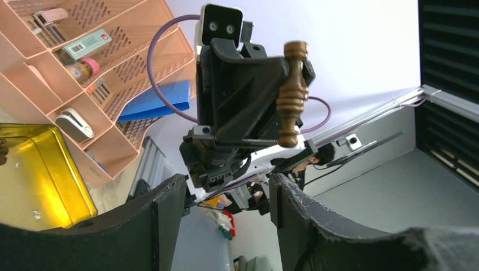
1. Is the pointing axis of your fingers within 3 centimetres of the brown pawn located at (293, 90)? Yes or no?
No
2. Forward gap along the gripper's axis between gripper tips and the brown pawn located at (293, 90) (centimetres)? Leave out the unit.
2.3
